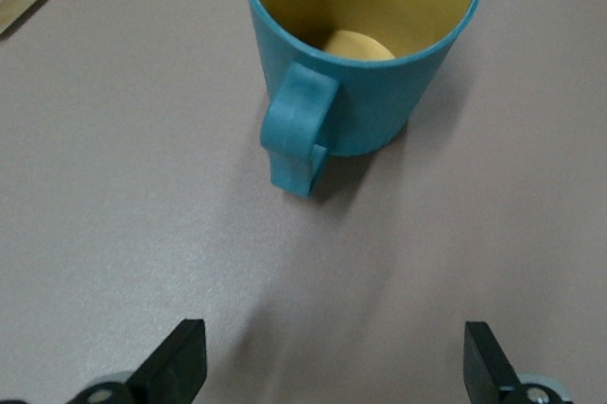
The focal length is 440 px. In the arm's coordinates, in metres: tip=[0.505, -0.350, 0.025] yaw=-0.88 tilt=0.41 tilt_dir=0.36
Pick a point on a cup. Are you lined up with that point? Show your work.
Cup: at (373, 80)
Going straight down, the gripper lands at: (332, 324)
Offset right in the image ≈ 0.008 m
Offset up in the image ≈ 0.077 m
Image right, in the arm's axes = (cos(yaw), sin(yaw)) = (cos(-0.88), sin(-0.88)) = (0.637, -0.771)
Image up, in the arm's axes = (-sin(yaw), cos(yaw)) = (0.771, 0.637)
Move = offset right × image right + offset up × image up = 0.008 × (0.637, -0.771) + 0.077 × (0.771, 0.637) = (0.064, 0.043) m
Goal = tip + move = (0.505, -0.350) + (0.064, 0.043) = (0.569, -0.307) m
Length of the move = √(0.064² + 0.043²) = 0.077 m
Lined up (within 0.02 m)? 0.077 ≥ 0.02, so no
